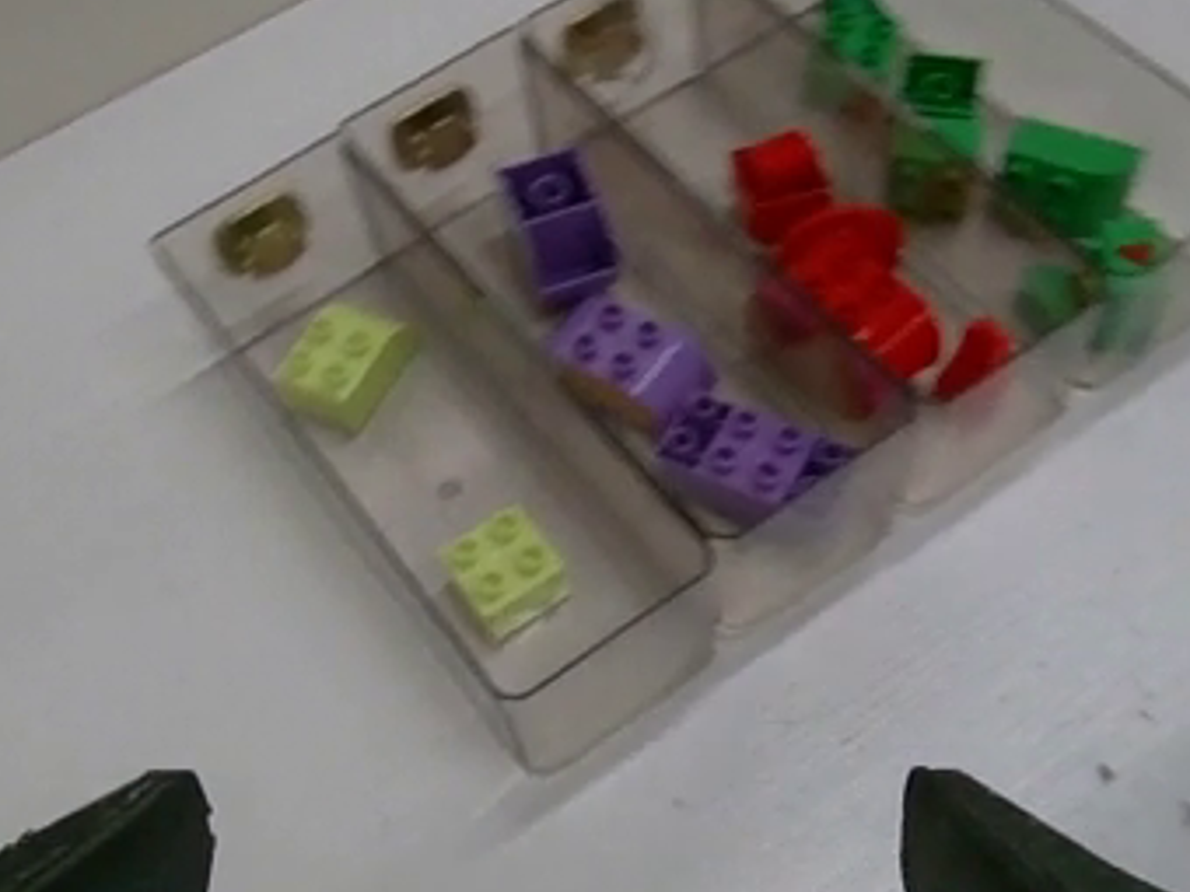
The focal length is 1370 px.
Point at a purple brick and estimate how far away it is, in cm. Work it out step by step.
Position in the image: (624, 358)
Opposite edges: (569, 323), (694, 400)
Apparent span = √((694 − 569)² + (400 − 323)²) = 147 px
Physical span ≈ 5.4 cm
Distance = focal length × physical span ÷ apparent span = 1370 × 5.4 ÷ 147 = 50.3 cm
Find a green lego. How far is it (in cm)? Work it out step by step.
Position in the image: (351, 351)
Opposite edges: (316, 417), (368, 314)
Apparent span = √((368 − 316)² + (417 − 314)²) = 115 px
Physical span ≈ 4.3 cm
Distance = focal length × physical span ÷ apparent span = 1370 × 4.3 ÷ 115 = 51.2 cm
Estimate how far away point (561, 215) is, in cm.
48.8
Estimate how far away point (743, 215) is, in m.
0.527
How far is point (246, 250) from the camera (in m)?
0.503
